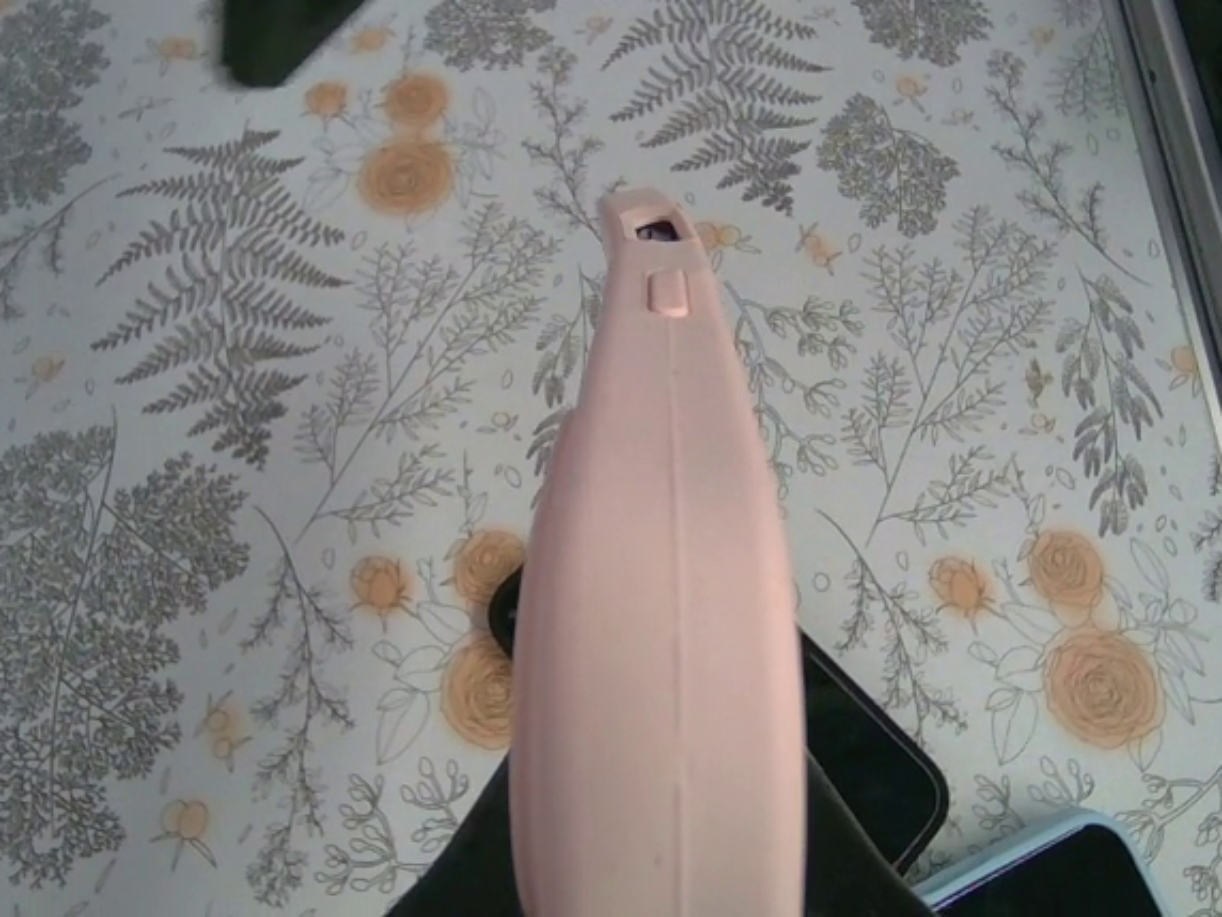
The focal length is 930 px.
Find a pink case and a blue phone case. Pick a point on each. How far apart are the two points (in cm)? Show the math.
Pink case: pixel (659, 723), depth: about 6.6 cm
Blue phone case: pixel (1035, 836), depth: about 27.2 cm
Gap across the image: about 15.7 cm
Depth gap = 27.2 - 6.6 = 20.6 cm
Total distance = sqrt(gap across the image^2 + depth gap^2) = sqrt(15.7^2 + 20.6^2) = 25.9 cm
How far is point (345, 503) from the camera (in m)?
0.335
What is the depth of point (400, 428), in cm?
34.6
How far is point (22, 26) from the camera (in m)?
0.423
